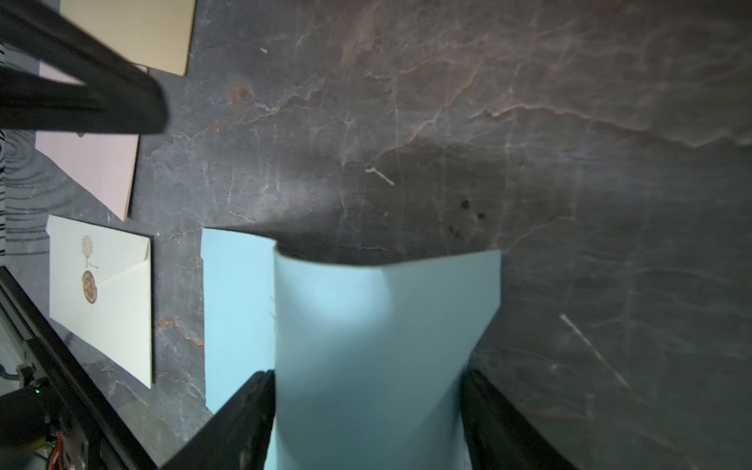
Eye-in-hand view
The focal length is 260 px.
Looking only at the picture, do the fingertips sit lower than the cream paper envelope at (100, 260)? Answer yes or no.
Yes.
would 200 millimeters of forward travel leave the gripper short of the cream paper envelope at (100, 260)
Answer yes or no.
No.
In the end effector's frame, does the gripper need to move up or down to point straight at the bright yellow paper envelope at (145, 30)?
Up.
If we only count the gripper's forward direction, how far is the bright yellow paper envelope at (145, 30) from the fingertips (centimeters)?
~16.1 centimeters.
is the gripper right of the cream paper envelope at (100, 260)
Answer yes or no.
Yes.
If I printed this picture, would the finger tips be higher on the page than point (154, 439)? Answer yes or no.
Yes.
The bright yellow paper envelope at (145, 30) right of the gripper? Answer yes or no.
No.
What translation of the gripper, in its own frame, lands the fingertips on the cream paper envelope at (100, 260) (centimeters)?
24.2 centimeters left, 3.6 centimeters down and 13.5 centimeters forward.
